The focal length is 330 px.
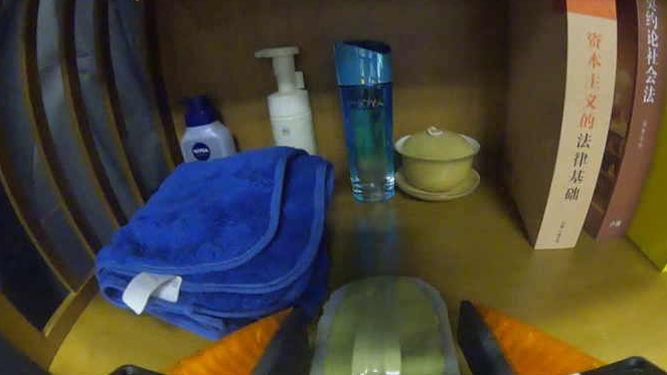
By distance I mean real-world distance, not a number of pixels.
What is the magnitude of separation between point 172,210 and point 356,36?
275 mm

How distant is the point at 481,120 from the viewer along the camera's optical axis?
36.1 cm

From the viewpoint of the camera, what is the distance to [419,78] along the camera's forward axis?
0.347 m

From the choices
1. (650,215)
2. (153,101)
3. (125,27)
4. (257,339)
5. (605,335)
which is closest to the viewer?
(257,339)

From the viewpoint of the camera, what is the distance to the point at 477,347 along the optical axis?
10.5 cm

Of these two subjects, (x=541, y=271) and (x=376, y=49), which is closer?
(x=541, y=271)

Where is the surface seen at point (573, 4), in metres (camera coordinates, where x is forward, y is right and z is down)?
(0.137, 0.150, -0.139)

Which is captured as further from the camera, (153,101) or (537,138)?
(153,101)

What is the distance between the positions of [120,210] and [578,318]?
426 mm

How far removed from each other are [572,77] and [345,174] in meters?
0.287

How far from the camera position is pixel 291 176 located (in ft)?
0.822

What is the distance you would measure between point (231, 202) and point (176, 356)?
5.31 inches

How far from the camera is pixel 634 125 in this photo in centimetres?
16.9

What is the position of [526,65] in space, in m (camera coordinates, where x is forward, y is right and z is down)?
(0.249, 0.176, -0.132)

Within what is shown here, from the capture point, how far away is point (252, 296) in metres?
0.190

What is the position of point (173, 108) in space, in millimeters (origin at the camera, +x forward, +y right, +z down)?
(395, -218, -119)

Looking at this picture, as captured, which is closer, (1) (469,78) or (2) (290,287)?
(2) (290,287)

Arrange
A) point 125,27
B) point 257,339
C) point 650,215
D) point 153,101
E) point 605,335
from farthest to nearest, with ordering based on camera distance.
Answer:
point 153,101
point 125,27
point 650,215
point 605,335
point 257,339

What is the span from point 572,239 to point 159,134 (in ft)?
1.575

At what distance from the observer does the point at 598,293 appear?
0.174 meters

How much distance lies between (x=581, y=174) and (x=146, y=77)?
473 mm

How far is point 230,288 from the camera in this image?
190 mm

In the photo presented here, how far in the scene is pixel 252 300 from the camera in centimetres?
18.7
